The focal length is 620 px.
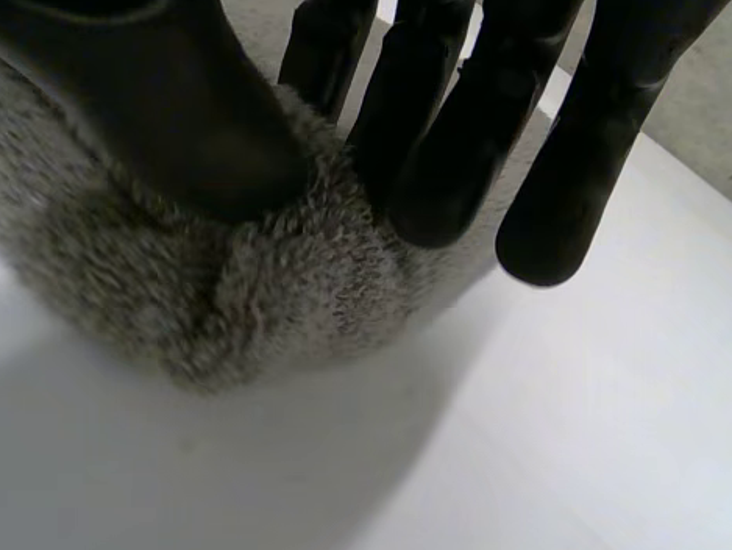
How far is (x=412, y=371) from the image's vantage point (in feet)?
0.547

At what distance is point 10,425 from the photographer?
106mm

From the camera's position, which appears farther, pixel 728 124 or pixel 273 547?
pixel 728 124

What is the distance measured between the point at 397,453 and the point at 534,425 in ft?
0.175

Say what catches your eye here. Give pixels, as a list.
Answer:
- cloth (248,283)

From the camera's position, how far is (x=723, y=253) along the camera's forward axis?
423 mm

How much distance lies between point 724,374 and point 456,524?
7.53 inches

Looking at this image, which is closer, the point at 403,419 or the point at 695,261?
the point at 403,419

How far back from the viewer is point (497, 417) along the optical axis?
17.3 cm

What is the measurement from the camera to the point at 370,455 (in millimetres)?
141

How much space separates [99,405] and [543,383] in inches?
5.26

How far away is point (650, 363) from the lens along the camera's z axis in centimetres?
24.2

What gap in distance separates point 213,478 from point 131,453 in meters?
0.016

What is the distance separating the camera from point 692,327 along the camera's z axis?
0.291 metres

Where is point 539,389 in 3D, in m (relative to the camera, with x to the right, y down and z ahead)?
(0.054, 0.036, 0.192)

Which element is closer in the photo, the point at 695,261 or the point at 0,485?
the point at 0,485

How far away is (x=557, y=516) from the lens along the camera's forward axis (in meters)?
0.159

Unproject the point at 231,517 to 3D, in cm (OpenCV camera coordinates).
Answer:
(-2.5, 4.6, 11.5)
